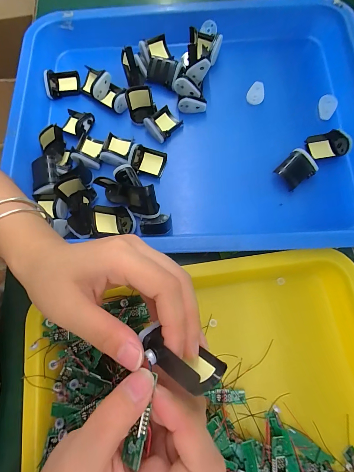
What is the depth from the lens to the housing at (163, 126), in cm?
31.7
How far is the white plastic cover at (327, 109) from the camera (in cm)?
32.0
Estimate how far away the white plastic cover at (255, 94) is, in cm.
33.0
